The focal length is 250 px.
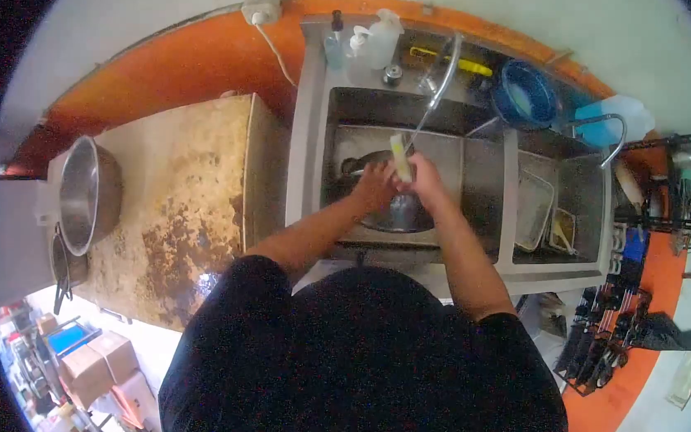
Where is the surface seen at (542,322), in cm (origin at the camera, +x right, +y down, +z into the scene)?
(96.9, 52.0, 89.1)

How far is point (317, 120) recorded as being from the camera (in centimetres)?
58.1

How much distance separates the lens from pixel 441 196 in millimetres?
433

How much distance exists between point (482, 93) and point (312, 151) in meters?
0.489

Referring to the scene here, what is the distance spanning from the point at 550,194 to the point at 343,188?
0.788m

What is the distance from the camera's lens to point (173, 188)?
0.555 metres

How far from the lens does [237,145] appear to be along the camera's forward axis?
56.1 centimetres

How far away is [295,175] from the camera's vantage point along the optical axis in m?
0.583

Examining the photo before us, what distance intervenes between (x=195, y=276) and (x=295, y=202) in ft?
1.088

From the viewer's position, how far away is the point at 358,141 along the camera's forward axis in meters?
0.823

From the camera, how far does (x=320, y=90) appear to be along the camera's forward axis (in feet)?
1.883

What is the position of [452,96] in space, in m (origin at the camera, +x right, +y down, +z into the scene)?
(0.301, -0.353, 0.633)

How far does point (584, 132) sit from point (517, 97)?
1.080ft

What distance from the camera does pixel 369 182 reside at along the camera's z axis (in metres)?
0.559

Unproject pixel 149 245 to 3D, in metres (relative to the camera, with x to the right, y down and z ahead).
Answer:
(-0.550, 0.069, 0.547)

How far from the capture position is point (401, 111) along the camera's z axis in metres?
0.676
